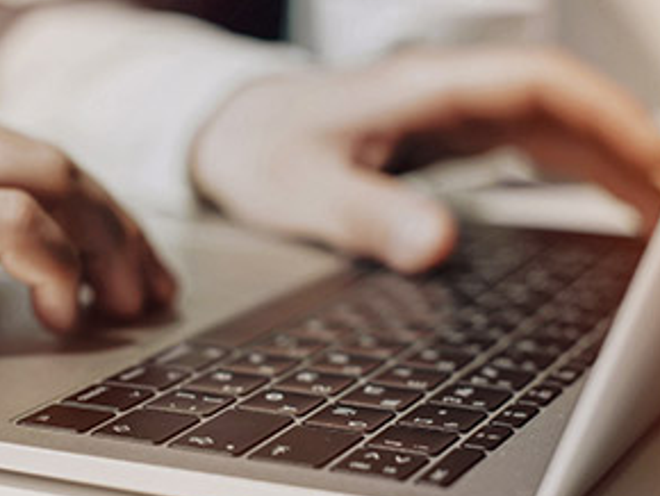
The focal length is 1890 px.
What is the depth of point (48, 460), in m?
0.439
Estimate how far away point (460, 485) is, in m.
0.420
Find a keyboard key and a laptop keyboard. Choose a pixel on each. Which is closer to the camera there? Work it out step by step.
Keyboard key: pixel (233, 433), depth ≈ 45.2 cm
Laptop keyboard: pixel (383, 365), depth ≈ 51.8 cm
Compare the depths: 45.2 < 51.8
Answer: keyboard key
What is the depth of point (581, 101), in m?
0.750
